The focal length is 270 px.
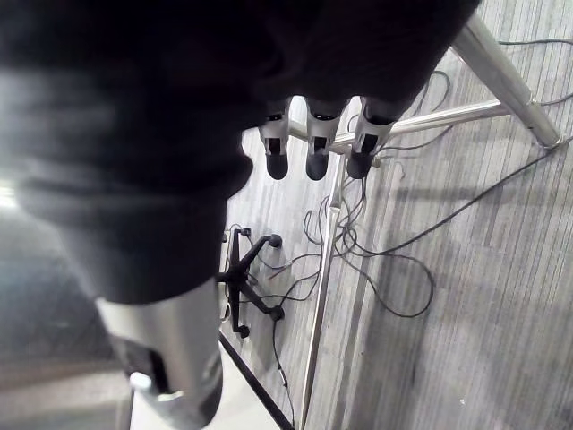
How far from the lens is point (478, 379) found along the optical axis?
57.2cm

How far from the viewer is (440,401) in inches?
24.66

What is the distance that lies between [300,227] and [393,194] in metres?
0.40

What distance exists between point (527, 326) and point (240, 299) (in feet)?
3.73

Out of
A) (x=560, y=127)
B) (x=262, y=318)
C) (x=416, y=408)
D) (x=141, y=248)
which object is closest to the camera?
(x=141, y=248)

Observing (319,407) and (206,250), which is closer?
(206,250)

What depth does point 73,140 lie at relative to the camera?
0.05 metres

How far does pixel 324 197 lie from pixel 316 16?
0.94 m

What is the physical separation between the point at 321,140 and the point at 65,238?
117mm

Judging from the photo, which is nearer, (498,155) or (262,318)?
(498,155)

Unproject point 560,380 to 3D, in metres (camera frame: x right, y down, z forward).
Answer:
(0.510, 0.279, 0.469)

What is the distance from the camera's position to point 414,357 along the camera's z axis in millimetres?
684

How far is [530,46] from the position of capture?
21.48 inches

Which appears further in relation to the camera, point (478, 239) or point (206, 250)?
point (478, 239)

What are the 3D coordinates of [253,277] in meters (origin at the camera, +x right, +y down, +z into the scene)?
(-0.129, 0.251, 1.322)

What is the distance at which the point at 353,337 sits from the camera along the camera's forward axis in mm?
839

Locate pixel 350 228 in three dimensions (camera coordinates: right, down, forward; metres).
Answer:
(0.232, 0.008, 0.882)

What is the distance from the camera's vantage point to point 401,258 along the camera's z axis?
0.74 meters

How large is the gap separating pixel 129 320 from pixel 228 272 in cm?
123.0

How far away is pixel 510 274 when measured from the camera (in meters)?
0.55

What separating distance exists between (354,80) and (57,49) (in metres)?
0.06

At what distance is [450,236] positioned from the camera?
2.112 ft

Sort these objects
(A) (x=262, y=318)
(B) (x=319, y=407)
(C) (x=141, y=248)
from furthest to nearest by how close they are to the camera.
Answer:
(A) (x=262, y=318) > (B) (x=319, y=407) > (C) (x=141, y=248)
